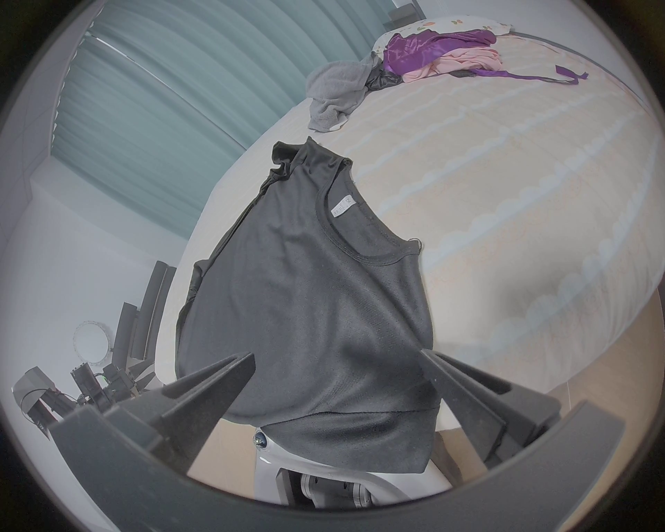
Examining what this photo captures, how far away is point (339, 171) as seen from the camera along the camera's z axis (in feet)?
0.81

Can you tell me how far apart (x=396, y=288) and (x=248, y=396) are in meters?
0.21

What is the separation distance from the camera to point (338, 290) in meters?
0.16

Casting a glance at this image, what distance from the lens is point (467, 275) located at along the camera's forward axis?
0.11 m

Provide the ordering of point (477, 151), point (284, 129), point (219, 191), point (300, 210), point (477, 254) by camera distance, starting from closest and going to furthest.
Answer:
point (477, 254), point (477, 151), point (300, 210), point (284, 129), point (219, 191)

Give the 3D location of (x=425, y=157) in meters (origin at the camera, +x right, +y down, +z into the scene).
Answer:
(0.108, -0.126, 0.174)

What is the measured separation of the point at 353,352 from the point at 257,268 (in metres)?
0.20

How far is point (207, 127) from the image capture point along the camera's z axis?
1.10m

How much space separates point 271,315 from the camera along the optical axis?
20.6cm

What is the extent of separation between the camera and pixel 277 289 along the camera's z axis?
0.712 ft

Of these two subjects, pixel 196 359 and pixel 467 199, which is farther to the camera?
pixel 196 359

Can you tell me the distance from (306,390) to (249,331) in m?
0.12

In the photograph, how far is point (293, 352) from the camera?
6.47 inches

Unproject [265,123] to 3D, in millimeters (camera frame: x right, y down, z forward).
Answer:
(-561, -1199, 1210)

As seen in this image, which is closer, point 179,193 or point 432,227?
point 432,227

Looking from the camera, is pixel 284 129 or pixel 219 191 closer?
pixel 284 129

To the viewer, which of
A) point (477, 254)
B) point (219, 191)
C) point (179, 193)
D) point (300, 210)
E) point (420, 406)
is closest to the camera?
point (420, 406)

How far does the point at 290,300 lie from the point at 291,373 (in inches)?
3.06

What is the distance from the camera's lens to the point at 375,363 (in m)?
0.12

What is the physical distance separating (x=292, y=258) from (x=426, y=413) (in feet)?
0.67

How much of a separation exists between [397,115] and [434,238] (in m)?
0.26

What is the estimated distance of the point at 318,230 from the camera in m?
0.21

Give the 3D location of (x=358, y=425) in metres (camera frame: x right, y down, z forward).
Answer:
(0.019, 0.116, 0.104)
